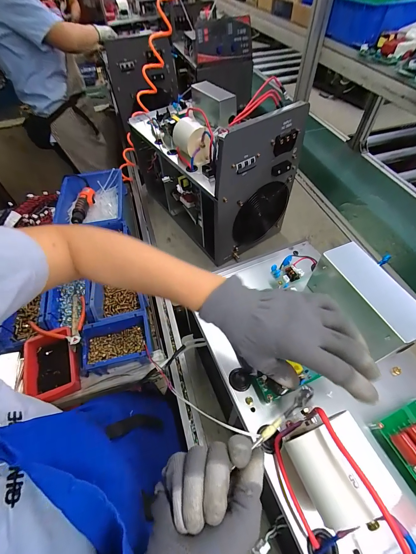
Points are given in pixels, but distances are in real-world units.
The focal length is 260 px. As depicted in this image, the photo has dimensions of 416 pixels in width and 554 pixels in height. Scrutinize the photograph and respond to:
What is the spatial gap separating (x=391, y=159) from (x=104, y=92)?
5.158 feet

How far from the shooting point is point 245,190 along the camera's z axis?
23.79 inches

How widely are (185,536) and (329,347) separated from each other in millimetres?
193

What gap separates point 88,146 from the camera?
4.040 ft

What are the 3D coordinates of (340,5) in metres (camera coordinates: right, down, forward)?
(0.362, -0.743, 0.699)

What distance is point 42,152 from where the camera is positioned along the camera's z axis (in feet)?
4.114

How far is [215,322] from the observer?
0.895 feet

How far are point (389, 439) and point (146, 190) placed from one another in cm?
100.1

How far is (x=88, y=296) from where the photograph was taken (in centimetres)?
60.5

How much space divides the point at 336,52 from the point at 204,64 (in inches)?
21.81

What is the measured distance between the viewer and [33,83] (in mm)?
1020

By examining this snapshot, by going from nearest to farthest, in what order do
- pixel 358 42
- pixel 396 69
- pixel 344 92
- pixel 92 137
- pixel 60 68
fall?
pixel 396 69, pixel 358 42, pixel 60 68, pixel 92 137, pixel 344 92

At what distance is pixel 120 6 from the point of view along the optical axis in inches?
62.59

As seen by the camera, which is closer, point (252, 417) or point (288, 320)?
point (288, 320)

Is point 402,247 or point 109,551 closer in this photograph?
point 109,551

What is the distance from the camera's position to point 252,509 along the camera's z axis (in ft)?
0.690

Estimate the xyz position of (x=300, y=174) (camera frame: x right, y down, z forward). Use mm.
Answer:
(370, -414, 1029)

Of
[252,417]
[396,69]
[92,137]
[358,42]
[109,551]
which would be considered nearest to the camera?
[109,551]

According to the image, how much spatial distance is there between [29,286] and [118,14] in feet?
7.227

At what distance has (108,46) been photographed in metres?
0.870

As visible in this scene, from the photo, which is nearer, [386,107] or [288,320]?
[288,320]

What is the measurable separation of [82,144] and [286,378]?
1.375m

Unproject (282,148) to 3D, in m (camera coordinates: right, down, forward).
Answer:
(0.169, -0.290, 0.578)
